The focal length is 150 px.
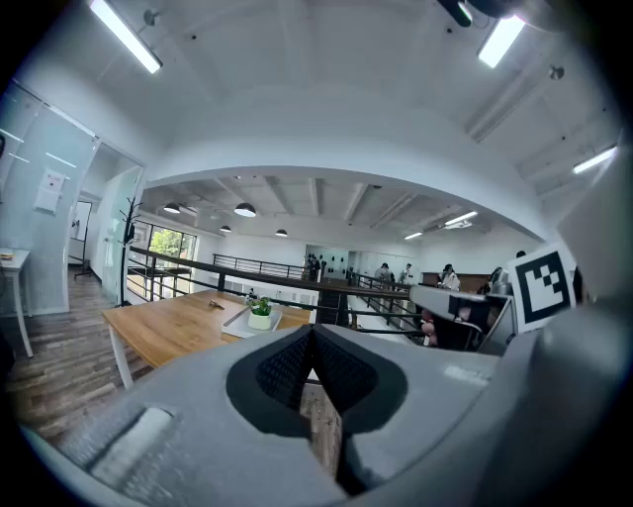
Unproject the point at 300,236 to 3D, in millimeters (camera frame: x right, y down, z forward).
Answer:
(-706, -746, 7386)

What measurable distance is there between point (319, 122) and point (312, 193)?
3.752 metres

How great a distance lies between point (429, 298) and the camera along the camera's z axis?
122 mm

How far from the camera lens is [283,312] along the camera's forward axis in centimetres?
113.4

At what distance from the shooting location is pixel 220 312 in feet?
2.868

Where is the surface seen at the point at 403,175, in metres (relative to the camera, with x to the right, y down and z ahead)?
(1.000, -0.850, 1.435)

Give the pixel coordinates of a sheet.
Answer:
(49, 191)

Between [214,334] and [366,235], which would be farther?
[366,235]

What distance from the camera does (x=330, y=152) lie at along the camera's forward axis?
150.8cm

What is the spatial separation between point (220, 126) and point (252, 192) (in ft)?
12.929

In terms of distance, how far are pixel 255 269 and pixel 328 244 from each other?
4.127 meters

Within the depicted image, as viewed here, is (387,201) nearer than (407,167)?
No

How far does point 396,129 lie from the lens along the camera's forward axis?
1505 mm

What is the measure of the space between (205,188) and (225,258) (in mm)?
4083

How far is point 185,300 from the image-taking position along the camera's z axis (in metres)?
0.887

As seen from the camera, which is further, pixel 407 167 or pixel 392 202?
pixel 392 202

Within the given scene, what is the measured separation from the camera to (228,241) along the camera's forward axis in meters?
7.727

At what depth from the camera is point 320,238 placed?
7332 mm
